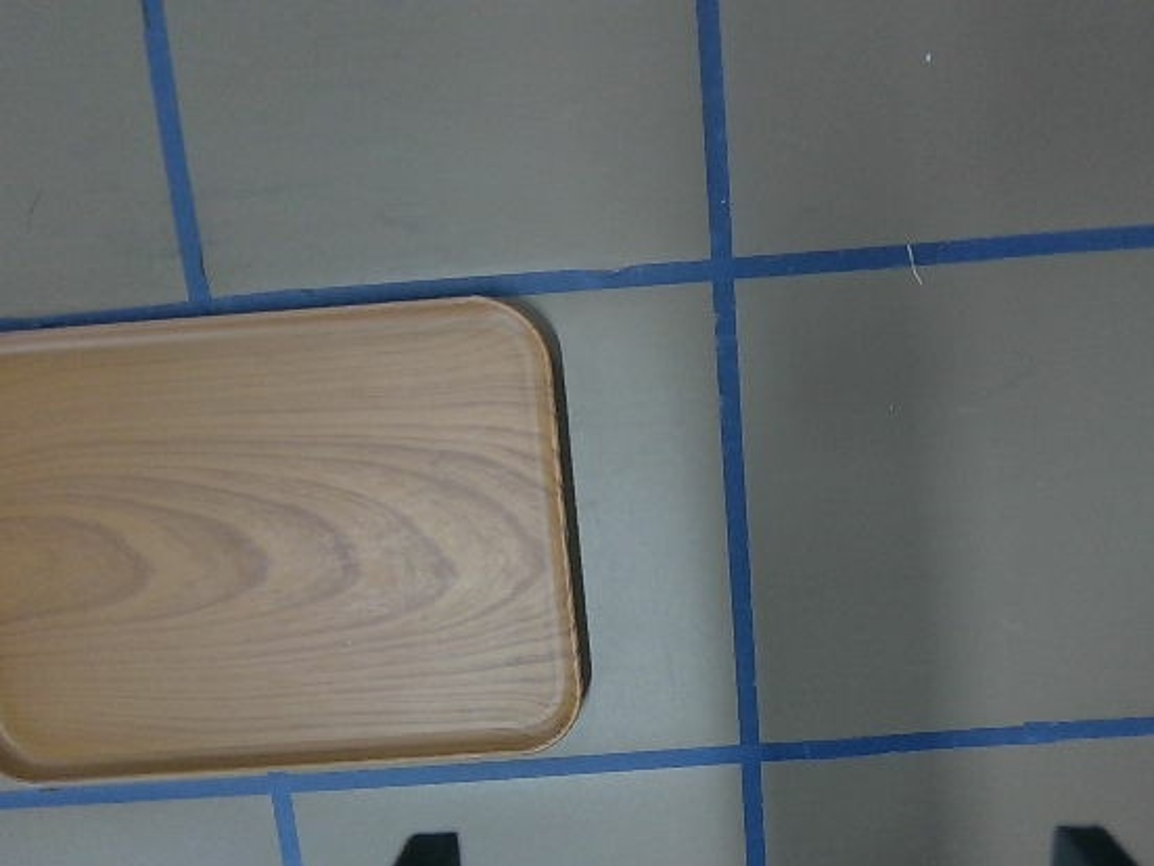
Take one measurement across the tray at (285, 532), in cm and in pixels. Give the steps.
True size ≈ 22.6 cm
Opposite edges: (265, 314), (294, 765)
Size in pixels = √((294 − 265)² + (765 − 314)²) = 452 px
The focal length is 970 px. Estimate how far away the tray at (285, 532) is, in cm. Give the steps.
Distance from the camera = focal length × true size ÷ size in pixels = 970 × 22.6 ÷ 452 = 48.5 cm
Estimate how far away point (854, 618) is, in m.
0.48
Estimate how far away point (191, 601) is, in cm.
47.6
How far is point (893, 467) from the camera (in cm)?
46.2
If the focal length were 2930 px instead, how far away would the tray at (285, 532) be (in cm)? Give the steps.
Distance from the camera = focal length × true size ÷ size in pixels = 2930 × 22.6 ÷ 452 = 146.5 cm
